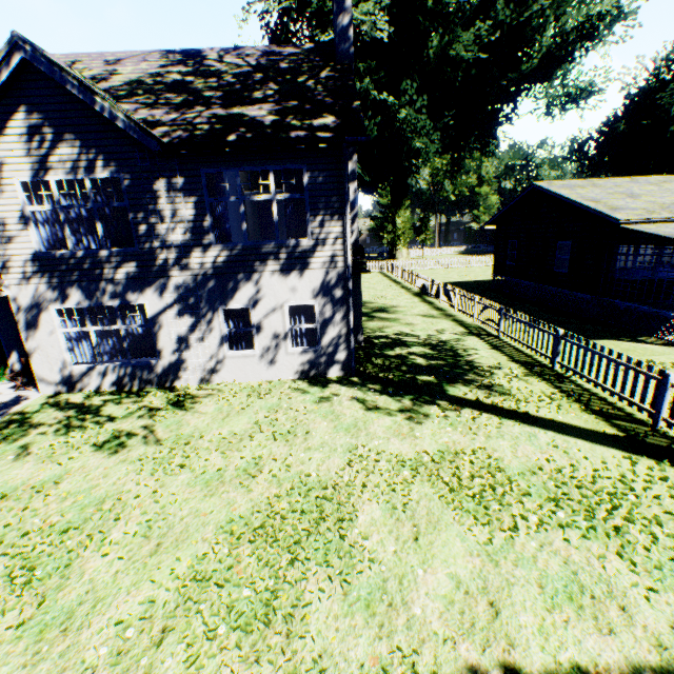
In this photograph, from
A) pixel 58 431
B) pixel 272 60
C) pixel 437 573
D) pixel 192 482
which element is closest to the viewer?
pixel 437 573

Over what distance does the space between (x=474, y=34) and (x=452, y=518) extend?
1632 inches

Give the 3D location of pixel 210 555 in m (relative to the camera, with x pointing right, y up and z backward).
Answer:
(-1.88, -3.24, -5.00)

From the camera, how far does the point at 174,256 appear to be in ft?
32.3

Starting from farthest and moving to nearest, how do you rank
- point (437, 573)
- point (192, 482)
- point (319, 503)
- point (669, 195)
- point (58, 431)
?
point (669, 195), point (58, 431), point (192, 482), point (319, 503), point (437, 573)

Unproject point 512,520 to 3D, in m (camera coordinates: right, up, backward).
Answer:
(2.77, -2.91, -5.33)

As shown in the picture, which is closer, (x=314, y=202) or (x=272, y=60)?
(x=314, y=202)

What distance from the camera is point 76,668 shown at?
3.74m

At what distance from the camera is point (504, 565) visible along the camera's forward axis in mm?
4641

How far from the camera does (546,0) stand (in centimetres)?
3075

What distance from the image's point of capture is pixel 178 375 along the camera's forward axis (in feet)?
35.8

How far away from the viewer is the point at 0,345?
1172 centimetres

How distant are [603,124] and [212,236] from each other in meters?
57.7

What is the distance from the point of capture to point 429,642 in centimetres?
381

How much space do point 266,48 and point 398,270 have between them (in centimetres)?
2288

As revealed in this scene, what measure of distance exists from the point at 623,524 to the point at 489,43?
4889cm

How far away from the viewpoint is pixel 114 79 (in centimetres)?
1116

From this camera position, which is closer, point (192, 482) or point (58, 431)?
point (192, 482)

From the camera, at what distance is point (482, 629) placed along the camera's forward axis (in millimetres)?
3912

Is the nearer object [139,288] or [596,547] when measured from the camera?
[596,547]

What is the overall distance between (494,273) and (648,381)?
19.0m

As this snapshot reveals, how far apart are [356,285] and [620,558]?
34.8 ft

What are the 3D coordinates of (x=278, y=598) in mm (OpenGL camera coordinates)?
(-755, -3382, -4355)
